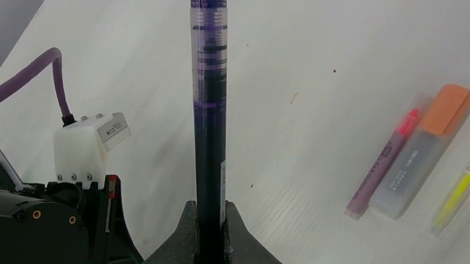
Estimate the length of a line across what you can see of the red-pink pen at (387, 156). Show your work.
Physical size ≈ 10.8 cm
Edge pixels: (351, 217), (418, 107)
Size in pixels = √((418 - 351)² + (217 - 107)²) = 129 px
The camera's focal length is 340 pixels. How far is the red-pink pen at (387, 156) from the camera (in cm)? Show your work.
Depth = focal length × physical size / size in pixels = 340 × 10.8 / 129 = 28.5 cm
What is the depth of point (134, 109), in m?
0.438
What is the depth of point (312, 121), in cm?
32.7
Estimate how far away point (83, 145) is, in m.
0.282
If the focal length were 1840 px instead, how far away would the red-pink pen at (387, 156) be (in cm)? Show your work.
Depth = focal length × physical size / size in pixels = 1840 × 10.8 / 129 = 154.0 cm
